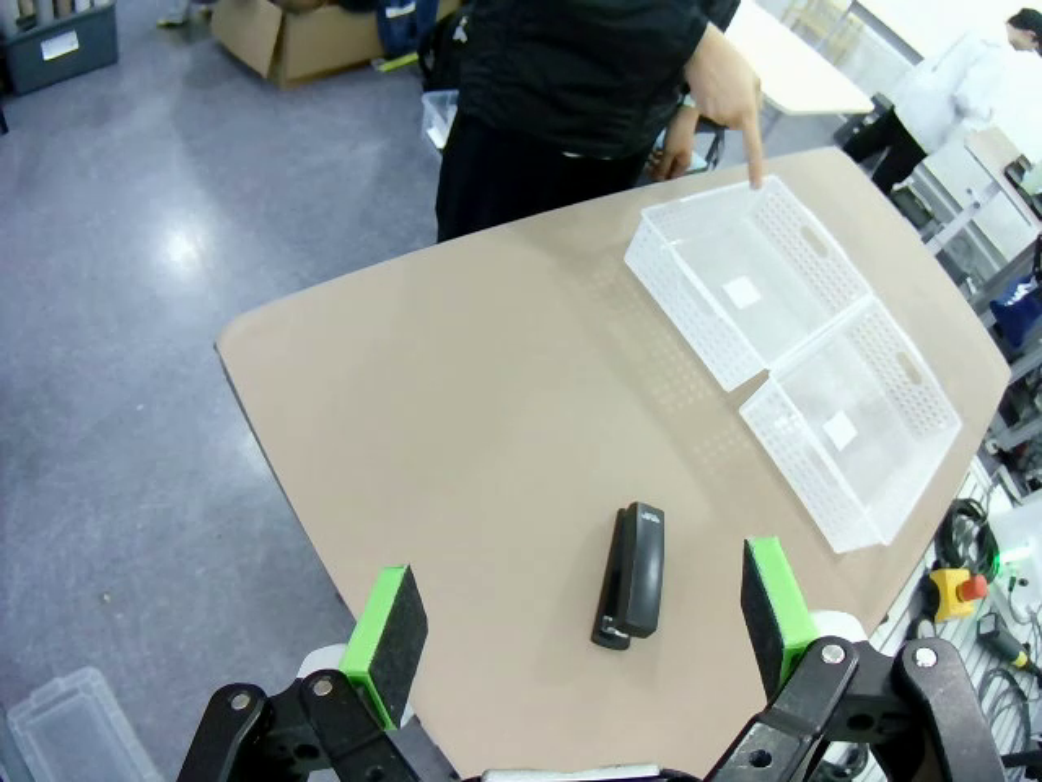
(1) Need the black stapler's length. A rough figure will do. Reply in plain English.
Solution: 121 millimetres or so.
